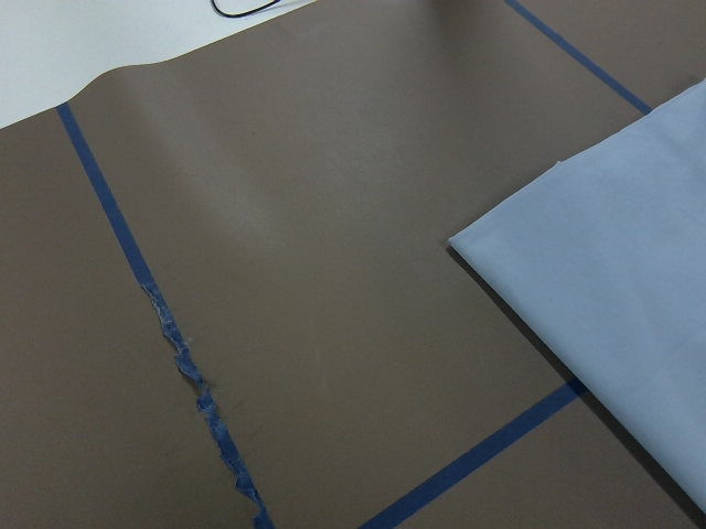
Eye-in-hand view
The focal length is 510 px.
range to point (275,482): 0.284 metres.
point (403,326) distance from lens: 0.326 metres.
point (510,204)/point (180,75) closer to camera: Point (510,204).
sensor-to-point (426,33) distance: 0.460 metres.
range to point (624,215): 0.359 metres.
